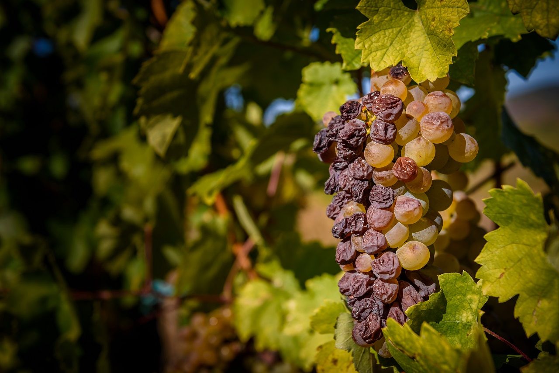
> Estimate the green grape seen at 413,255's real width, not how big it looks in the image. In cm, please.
~1.5 cm
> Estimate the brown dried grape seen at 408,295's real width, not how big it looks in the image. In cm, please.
~1.0 cm
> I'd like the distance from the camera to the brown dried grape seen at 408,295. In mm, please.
~245 mm
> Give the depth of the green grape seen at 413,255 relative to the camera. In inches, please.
~9.4 in
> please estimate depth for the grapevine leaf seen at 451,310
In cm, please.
~24.1 cm
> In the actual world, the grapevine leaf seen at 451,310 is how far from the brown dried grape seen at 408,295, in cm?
~2.1 cm
